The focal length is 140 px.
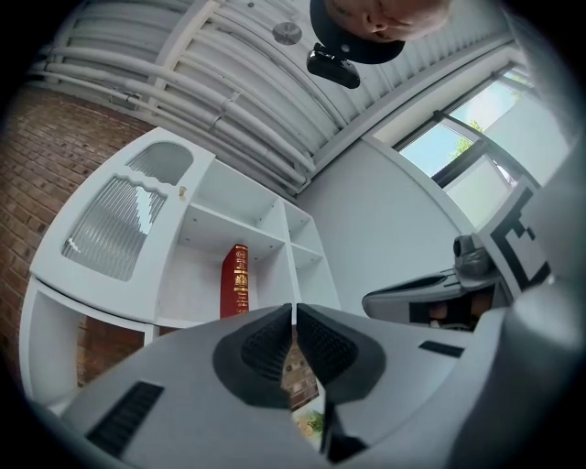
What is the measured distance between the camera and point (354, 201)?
3.343 ft

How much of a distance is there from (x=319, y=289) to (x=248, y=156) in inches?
43.94

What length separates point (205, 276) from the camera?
462mm

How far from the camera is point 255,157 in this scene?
1.048 meters

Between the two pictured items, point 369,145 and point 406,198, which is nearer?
point 406,198

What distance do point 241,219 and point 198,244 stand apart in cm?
28.8

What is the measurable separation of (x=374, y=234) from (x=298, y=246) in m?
0.563

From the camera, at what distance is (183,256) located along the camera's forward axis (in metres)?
0.434

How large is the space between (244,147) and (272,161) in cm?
25.7

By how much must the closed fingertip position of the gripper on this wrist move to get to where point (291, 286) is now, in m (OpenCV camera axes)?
(-0.013, 0.128, 0.358)

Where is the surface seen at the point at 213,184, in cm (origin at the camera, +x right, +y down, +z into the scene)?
(-36.2, -22.9, 56.3)

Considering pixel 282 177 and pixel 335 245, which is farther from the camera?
pixel 282 177

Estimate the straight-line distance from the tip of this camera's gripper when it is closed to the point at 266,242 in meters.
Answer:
0.435

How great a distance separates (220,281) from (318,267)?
48.0cm

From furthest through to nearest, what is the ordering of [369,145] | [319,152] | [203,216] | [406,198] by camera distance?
1. [319,152]
2. [369,145]
3. [406,198]
4. [203,216]

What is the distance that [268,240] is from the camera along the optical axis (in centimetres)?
52.4

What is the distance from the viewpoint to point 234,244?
0.499 m

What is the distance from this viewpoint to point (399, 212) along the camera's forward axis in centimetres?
75.4

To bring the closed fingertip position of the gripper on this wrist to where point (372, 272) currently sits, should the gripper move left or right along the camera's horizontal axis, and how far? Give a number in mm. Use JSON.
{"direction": "right", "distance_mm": 483}

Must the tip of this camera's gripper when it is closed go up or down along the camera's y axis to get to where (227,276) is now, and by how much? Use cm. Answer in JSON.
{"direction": "down", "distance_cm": 9.4}

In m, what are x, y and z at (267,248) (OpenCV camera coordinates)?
(-0.104, 0.058, 0.564)

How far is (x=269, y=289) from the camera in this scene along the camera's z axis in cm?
54.0

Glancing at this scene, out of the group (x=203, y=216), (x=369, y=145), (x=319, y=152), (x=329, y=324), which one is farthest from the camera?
(x=319, y=152)

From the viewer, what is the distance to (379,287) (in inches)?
28.17

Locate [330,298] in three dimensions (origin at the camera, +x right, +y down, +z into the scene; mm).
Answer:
(179, 307, 620)

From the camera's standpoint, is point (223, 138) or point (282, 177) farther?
point (282, 177)

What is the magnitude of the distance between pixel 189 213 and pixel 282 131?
1.252 metres
